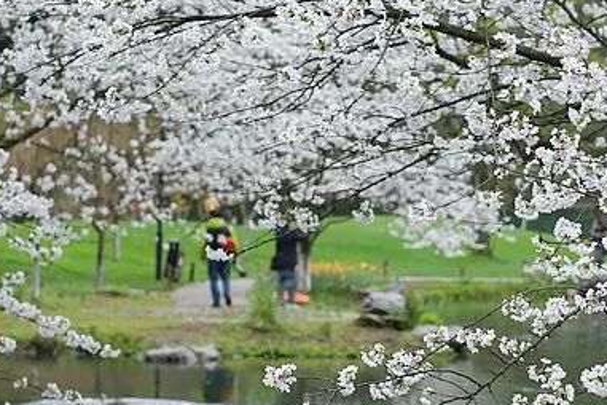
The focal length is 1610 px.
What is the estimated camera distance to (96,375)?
21512 millimetres

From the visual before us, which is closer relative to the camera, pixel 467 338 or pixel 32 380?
pixel 467 338

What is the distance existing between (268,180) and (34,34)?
112 inches

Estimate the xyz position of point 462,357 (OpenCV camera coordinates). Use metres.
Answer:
(2.54, 2.47, 25.60)

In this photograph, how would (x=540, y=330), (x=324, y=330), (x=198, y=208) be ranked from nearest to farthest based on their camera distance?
(x=540, y=330)
(x=324, y=330)
(x=198, y=208)

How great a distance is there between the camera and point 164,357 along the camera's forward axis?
2331cm

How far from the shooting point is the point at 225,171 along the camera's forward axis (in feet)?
106

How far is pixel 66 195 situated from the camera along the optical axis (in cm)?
4167

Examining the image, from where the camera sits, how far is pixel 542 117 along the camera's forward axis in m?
6.56

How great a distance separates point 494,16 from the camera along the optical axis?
8.62 meters

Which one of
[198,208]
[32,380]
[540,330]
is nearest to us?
[540,330]

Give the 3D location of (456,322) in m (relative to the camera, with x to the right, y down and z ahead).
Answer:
(2.82, 2.21, 29.60)

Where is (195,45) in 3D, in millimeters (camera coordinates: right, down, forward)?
(-566, -819, 8560)

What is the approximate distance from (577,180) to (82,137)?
2266cm

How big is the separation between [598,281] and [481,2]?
190 centimetres

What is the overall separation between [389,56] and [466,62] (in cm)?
281

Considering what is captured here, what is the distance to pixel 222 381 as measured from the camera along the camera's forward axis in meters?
21.4

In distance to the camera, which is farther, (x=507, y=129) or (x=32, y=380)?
(x=32, y=380)

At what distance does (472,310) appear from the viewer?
33.8m

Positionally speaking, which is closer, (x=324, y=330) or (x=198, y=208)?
(x=324, y=330)

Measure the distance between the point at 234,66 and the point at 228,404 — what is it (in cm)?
685

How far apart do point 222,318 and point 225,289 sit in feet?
5.58

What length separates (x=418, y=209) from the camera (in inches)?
266
